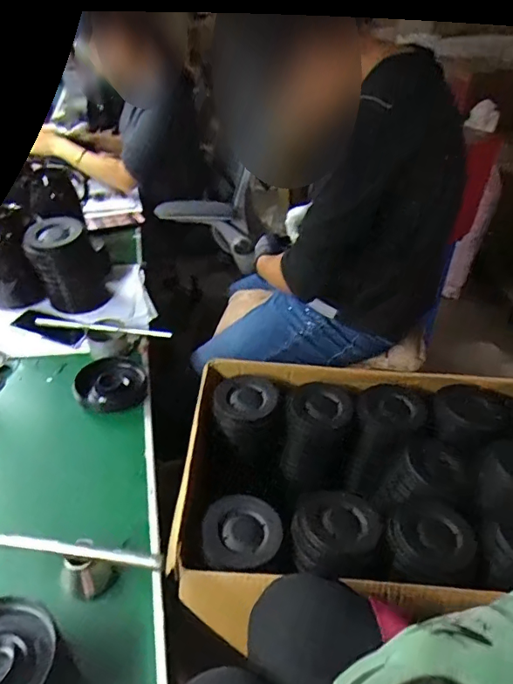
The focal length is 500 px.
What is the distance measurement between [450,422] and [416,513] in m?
0.196

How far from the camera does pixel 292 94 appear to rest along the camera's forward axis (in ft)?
3.366

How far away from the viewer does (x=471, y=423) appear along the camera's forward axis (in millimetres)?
846

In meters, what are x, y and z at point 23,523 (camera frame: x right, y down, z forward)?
(-0.324, 0.253, 0.694)

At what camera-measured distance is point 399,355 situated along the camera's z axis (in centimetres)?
110.9

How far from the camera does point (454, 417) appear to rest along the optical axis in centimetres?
85.4

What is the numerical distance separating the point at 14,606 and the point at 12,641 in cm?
3.3

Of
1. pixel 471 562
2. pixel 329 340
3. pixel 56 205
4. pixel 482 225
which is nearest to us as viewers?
pixel 471 562

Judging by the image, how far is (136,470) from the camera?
751 mm

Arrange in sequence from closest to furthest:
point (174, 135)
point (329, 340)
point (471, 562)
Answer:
point (471, 562), point (329, 340), point (174, 135)

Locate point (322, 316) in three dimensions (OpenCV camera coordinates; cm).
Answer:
(14.1, -5.5, 106.7)

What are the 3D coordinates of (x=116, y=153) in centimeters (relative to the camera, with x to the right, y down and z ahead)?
(-45.5, -61.1, 161.8)

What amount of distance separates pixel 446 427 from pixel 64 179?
1086mm

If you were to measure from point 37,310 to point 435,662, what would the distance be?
3.319 ft

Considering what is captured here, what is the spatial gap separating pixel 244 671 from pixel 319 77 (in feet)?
2.744

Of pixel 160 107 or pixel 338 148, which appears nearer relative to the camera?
pixel 338 148

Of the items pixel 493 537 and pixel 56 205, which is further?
pixel 56 205

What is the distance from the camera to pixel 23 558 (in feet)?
2.090

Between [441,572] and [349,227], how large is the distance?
0.758 meters

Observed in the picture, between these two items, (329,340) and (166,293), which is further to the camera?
(166,293)

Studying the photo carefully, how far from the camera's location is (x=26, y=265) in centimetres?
105.9

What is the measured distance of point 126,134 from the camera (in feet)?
5.038

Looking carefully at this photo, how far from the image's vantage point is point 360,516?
701 mm
